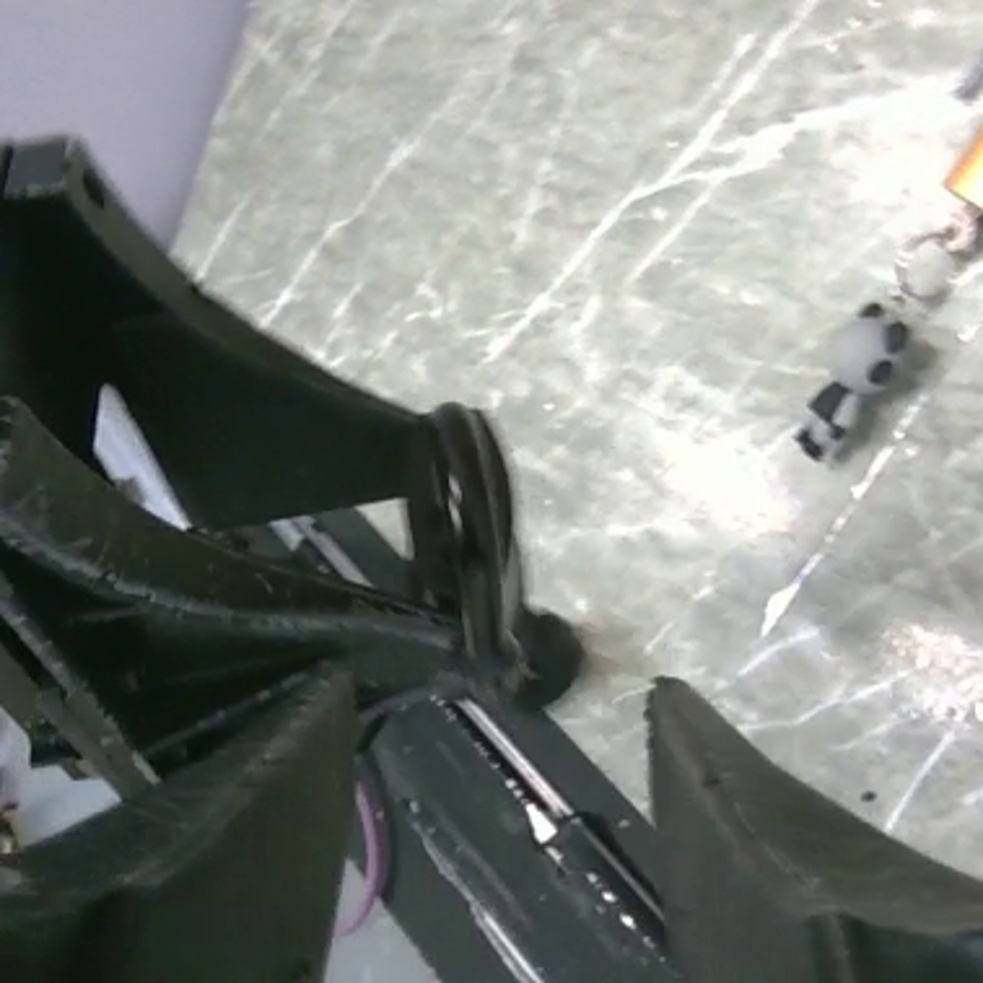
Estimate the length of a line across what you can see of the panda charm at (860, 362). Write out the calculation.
True size ≈ 5.9 cm
Edges: (796, 443), (899, 315)
Size in pixels = √((899 − 796)² + (443 − 315)²) = 164 px
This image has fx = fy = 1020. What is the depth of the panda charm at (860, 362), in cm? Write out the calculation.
Distance from the camera = focal length × true size ÷ size in pixels = 1020 × 5.9 ÷ 164 = 36.7 cm
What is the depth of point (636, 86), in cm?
44.4
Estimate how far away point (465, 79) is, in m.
0.512
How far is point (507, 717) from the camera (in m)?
0.507
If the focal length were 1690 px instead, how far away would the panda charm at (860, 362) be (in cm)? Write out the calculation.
Distance from the camera = focal length × true size ÷ size in pixels = 1690 × 5.9 ÷ 164 = 60.8 cm
